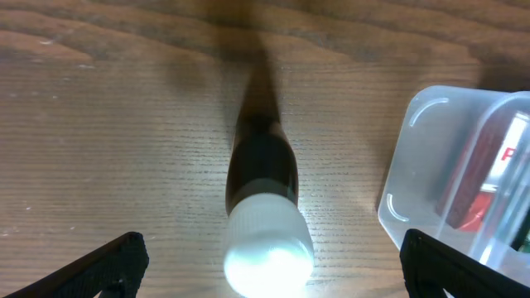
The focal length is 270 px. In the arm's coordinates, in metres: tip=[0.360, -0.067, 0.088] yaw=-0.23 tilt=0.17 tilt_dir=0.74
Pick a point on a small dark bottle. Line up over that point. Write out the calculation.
Small dark bottle: pixel (267, 240)
Going straight down, the gripper lands at: (264, 244)
Offset right in the picture ~ -0.001 m
Offset up in the picture ~ 0.011 m
Picture right, in the arm's axes = (cos(yaw), sin(yaw)) = (cos(-0.23), sin(-0.23)) = (0.974, -0.228)
Picture up, in the arm's axes = (-sin(yaw), cos(yaw)) = (0.228, 0.974)
Move = offset right * picture right + offset up * picture up = -0.001 * (0.974, -0.228) + 0.011 * (0.228, 0.974) = (0.002, 0.011) m
Goal = tip + move = (0.360, -0.067) + (0.002, 0.011) = (0.362, -0.056) m
Distance to move = sqrt(0.002**2 + 0.011**2) = 0.011 m
Lined up before the move (within 0.02 m)? 0.011 < 0.02, so yes
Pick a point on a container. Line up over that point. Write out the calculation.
Container: pixel (457, 194)
Going straight down, the gripper lands at: (264, 244)
Offset right in the picture ~ 0.142 m
Offset up in the picture ~ -0.024 m (as if seen from straight overhead; perspective puts the point's pixel above the landing spot)
Picture right, in the arm's axes = (cos(yaw), sin(yaw)) = (cos(-0.23), sin(-0.23)) = (0.974, -0.228)
Picture up, in the arm's axes = (-sin(yaw), cos(yaw)) = (0.228, 0.974)
Move = offset right * picture right + offset up * picture up = 0.142 * (0.974, -0.228) + (-0.024) * (0.228, 0.974) = (0.133, -0.056) m
Goal = tip + move = (0.360, -0.067) + (0.133, -0.056) = (0.493, -0.123) m
Distance to move = sqrt(0.133**2 + (-0.056)**2) = 0.144 m
Lined up before the move (within 0.02 m)? 0.144 >= 0.02, so no
